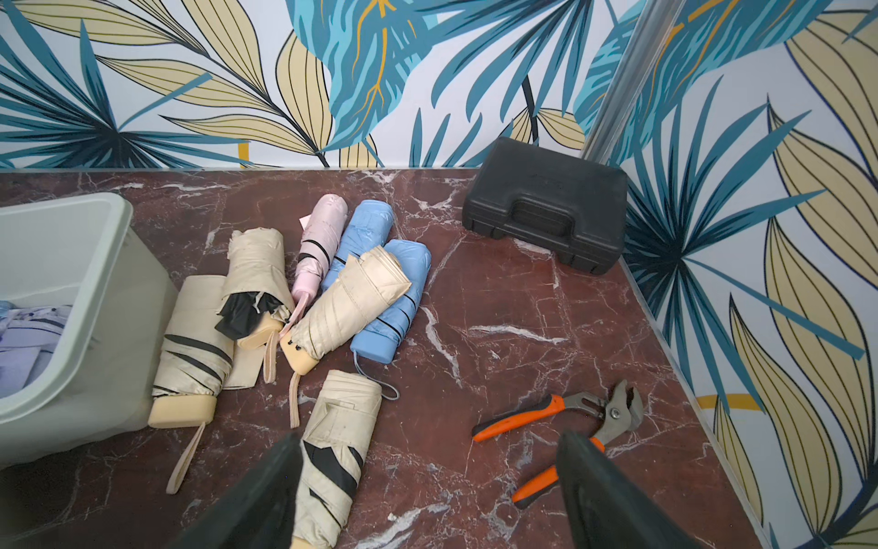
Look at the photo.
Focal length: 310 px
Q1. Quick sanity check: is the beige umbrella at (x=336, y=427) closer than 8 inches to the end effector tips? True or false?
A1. False

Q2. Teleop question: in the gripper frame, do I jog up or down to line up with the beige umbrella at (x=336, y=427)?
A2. Down

